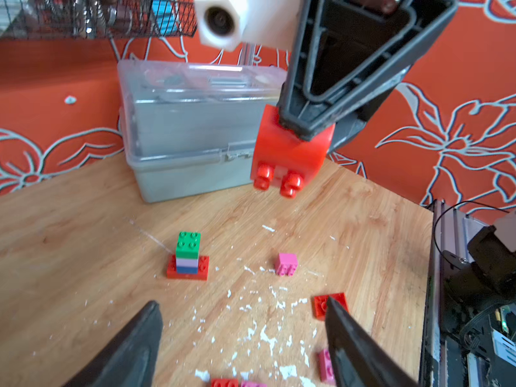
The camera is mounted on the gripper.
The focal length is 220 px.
Please report the distance between the fingertips and the lego at pixel <189, 245>. Use a full sentence. -> The lego at pixel <189, 245> sits 23 cm from the gripper's fingertips.
